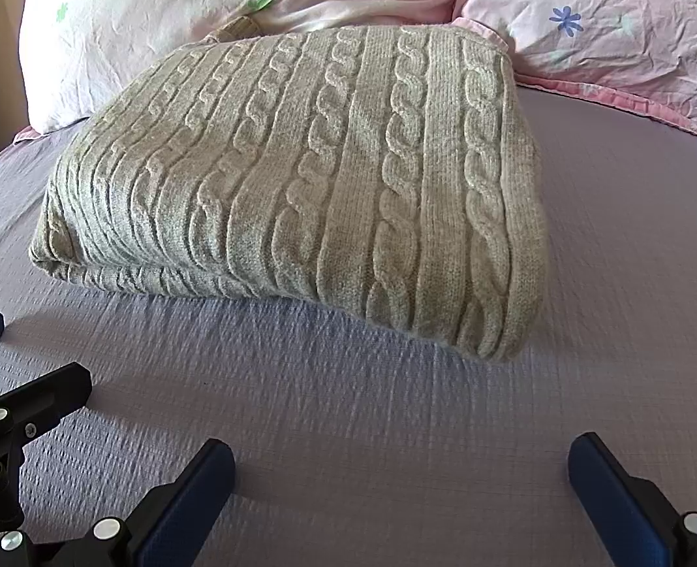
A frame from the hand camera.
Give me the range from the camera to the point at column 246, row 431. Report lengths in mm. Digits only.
114
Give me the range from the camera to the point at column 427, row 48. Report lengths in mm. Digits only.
145
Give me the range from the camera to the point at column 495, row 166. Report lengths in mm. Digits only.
117
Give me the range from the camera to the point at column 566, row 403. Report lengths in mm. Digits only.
106
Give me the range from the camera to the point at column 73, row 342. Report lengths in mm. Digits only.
147
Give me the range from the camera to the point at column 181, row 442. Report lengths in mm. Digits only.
113
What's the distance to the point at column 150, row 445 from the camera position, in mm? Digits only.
113
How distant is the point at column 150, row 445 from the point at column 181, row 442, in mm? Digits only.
12
